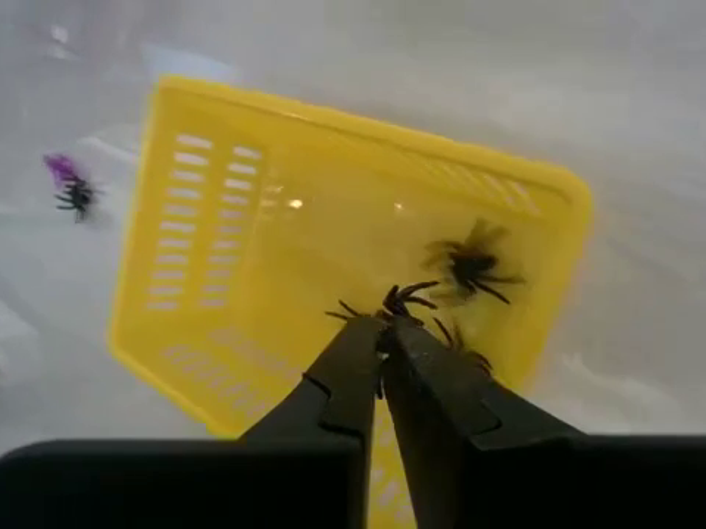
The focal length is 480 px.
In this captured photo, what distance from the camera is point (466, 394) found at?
70mm

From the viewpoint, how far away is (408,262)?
0.181 metres

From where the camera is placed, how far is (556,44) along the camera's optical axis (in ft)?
0.510

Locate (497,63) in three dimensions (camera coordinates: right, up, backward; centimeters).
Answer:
(5.0, 6.9, -16.5)

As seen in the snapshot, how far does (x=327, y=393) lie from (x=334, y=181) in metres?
0.136

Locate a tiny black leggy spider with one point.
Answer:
(389, 306)

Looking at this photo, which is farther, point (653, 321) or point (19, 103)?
point (19, 103)

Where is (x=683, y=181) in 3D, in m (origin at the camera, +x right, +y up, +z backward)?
(0.096, 0.024, -0.140)

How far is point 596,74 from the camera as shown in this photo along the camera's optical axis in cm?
15.0

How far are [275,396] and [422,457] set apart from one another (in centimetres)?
11.6

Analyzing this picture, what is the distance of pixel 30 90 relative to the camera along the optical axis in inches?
12.65

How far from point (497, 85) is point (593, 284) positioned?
7.4 centimetres

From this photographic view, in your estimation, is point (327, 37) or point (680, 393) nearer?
point (680, 393)

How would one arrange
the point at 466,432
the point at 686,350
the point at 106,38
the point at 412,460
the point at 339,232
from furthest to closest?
the point at 106,38, the point at 339,232, the point at 686,350, the point at 412,460, the point at 466,432

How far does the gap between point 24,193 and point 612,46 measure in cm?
36.2

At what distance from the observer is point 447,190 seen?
17.0 centimetres

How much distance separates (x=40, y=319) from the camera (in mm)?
328

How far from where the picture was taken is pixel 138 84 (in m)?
0.262
